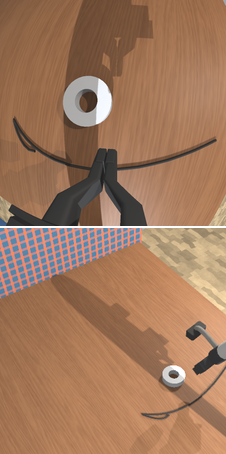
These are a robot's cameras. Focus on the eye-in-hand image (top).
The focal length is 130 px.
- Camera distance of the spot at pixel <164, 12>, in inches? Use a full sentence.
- Relative to the camera, the spot at pixel <164, 12> sits at a depth of 7.0 inches.
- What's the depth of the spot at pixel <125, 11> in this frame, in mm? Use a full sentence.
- The camera is separated from the spot at pixel <125, 11> by 184 millimetres.
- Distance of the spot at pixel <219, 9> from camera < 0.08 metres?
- no
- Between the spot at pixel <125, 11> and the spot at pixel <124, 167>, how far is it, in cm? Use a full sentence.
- The spot at pixel <124, 167> and the spot at pixel <125, 11> sit about 27.6 centimetres from each other.
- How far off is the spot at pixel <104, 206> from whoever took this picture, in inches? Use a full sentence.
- The spot at pixel <104, 206> lies at roughly 7.0 inches from the camera.
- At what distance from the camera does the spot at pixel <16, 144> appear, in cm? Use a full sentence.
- Relative to the camera, the spot at pixel <16, 144> sits at a depth of 19.2 centimetres.
